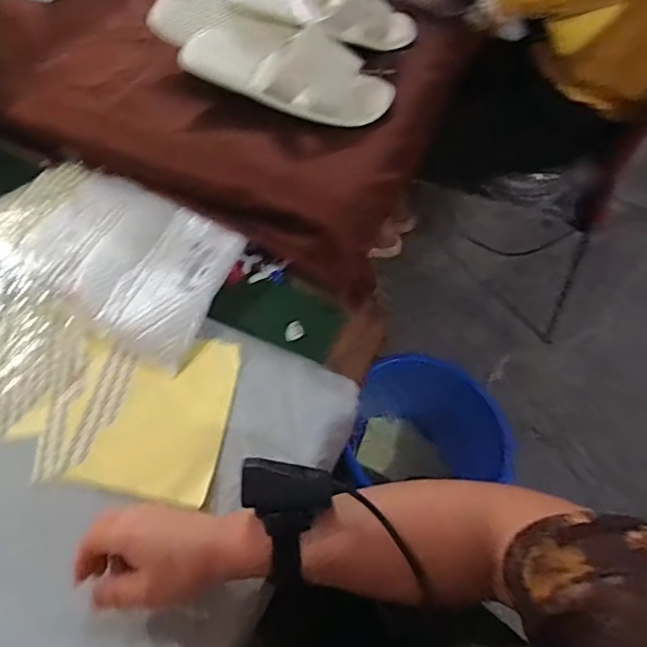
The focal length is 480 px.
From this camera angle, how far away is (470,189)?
3.768ft

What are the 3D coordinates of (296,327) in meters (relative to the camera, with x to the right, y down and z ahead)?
(-0.036, 0.002, 0.561)

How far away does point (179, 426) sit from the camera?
19.94 inches

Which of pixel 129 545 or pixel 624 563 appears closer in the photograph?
pixel 624 563

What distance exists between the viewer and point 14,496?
453 millimetres

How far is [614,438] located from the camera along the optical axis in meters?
1.287

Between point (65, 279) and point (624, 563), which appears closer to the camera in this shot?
point (624, 563)

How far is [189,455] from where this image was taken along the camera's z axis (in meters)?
0.497

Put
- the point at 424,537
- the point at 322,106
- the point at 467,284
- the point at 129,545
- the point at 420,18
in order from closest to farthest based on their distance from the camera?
the point at 129,545 < the point at 424,537 < the point at 322,106 < the point at 420,18 < the point at 467,284

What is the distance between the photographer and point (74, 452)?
0.480m

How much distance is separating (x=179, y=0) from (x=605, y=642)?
0.774m

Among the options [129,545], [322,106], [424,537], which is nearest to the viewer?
[129,545]

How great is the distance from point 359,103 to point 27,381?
51.8cm

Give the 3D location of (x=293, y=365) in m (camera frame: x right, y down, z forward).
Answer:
(-0.038, 0.042, 0.544)

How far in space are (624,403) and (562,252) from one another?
391 mm

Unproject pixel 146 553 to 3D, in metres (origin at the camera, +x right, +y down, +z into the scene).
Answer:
(-0.140, 0.175, 0.385)

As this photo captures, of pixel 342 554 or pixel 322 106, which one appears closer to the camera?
pixel 342 554

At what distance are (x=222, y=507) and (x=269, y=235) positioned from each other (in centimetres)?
29.3

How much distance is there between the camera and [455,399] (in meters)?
1.054

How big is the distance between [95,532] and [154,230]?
0.346 m

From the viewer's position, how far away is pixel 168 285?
0.552 meters

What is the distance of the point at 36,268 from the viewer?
1.800 ft

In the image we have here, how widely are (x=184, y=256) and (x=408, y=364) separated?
655mm
